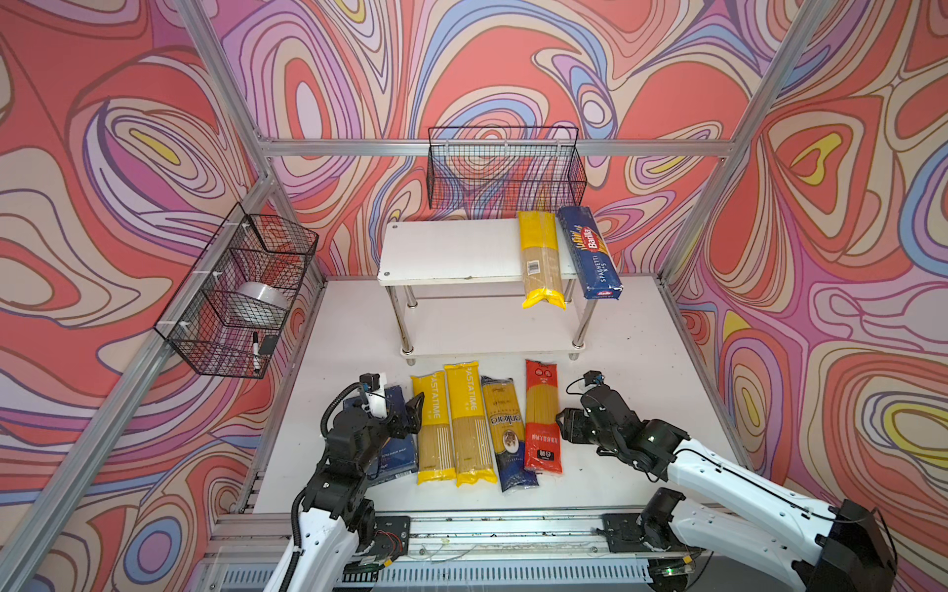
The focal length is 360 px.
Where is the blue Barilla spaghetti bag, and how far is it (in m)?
(602, 284), 0.689 m
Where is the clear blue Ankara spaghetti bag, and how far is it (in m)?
(516, 465), 0.818 m
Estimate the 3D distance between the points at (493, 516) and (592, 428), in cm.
29.9
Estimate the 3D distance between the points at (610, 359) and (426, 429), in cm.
55.0
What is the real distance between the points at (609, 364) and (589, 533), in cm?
43.3
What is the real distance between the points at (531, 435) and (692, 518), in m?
0.34
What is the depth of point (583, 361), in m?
1.02
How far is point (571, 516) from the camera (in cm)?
78.6
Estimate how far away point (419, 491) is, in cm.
80.9
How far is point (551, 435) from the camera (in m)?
0.87
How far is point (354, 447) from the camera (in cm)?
60.0
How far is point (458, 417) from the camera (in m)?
0.89
